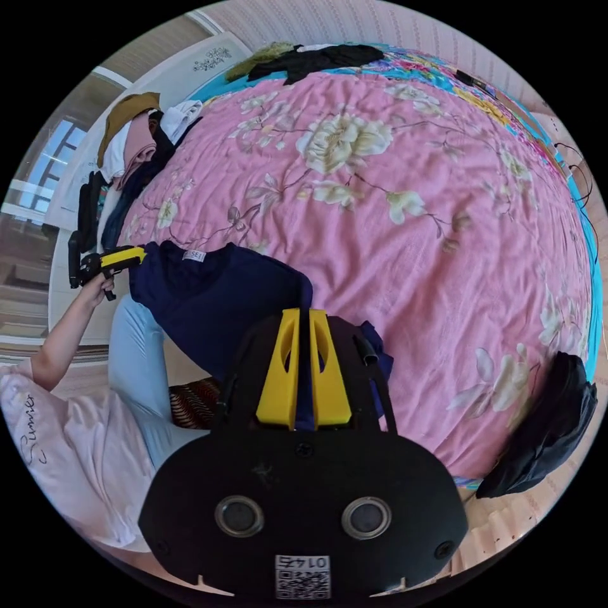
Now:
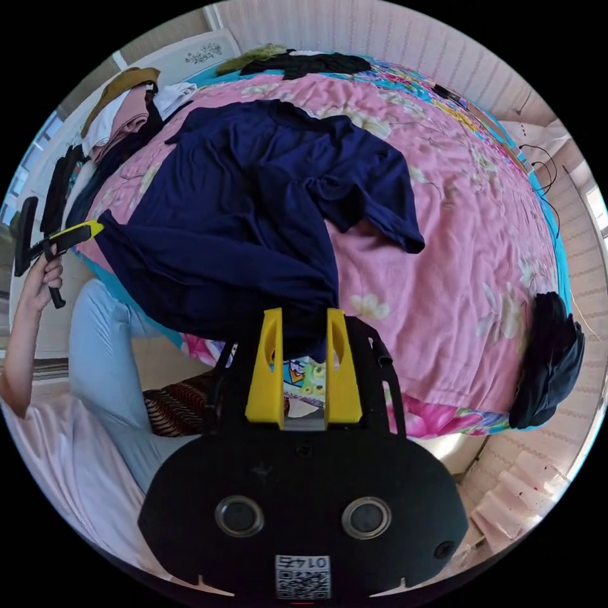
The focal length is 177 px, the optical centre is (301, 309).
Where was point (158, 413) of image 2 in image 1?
[179, 406]
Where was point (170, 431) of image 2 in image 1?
[187, 422]
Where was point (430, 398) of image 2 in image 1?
hidden
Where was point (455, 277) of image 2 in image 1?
[429, 349]
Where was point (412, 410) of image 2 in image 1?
hidden
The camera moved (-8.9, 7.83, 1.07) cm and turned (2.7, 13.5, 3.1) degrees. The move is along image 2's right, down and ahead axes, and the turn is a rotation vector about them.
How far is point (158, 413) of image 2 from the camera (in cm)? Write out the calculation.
In image 1: (179, 406)
Lens distortion: too large to triangulate
Estimated depth ≈ 26.0 cm
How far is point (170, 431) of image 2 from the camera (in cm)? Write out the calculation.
In image 1: (187, 422)
Lens distortion: too large to triangulate
Estimated depth ≈ 24.3 cm
